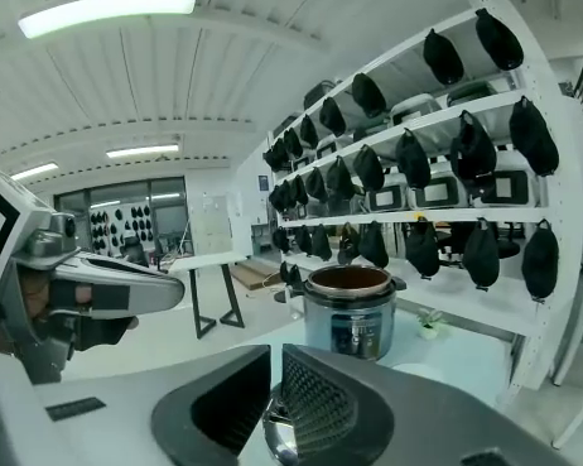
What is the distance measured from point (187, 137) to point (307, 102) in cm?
294.2

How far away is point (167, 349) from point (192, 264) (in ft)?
2.905

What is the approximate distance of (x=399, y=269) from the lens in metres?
1.205

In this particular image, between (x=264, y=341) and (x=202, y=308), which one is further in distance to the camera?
(x=202, y=308)

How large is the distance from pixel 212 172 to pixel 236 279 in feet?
9.571

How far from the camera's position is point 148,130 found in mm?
2338

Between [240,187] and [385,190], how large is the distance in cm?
425.5

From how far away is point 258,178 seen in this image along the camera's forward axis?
16.676 feet

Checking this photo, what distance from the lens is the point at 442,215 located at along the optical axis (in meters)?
0.720

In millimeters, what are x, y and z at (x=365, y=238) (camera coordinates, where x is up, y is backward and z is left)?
(-24, -1017, -403)

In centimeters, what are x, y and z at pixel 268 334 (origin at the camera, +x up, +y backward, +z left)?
(-35.0, -60.4, 7.8)

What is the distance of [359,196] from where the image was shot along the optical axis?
1.342 m

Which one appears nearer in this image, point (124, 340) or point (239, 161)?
point (124, 340)

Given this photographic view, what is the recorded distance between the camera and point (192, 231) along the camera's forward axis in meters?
4.152

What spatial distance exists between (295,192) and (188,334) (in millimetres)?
1792

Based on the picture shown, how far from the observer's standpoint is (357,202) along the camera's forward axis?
1.342m

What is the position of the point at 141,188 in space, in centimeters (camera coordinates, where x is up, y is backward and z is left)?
(120.0, -397.3, 372.6)

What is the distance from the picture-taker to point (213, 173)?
4657 millimetres

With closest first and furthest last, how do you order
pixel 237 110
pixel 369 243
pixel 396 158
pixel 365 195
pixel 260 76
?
pixel 396 158
pixel 369 243
pixel 365 195
pixel 260 76
pixel 237 110

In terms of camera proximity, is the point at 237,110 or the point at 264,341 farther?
the point at 237,110

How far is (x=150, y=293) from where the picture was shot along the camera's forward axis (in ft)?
0.395

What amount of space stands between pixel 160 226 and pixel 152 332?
3340mm

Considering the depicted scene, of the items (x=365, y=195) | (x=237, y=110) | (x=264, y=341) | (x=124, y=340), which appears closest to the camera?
(x=264, y=341)
